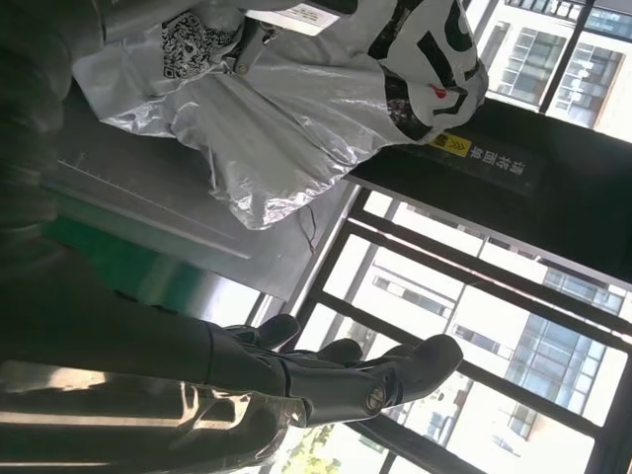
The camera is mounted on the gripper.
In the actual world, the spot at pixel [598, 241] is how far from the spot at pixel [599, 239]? 2 mm
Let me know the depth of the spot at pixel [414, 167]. 468 mm
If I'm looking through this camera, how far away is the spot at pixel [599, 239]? 394 mm
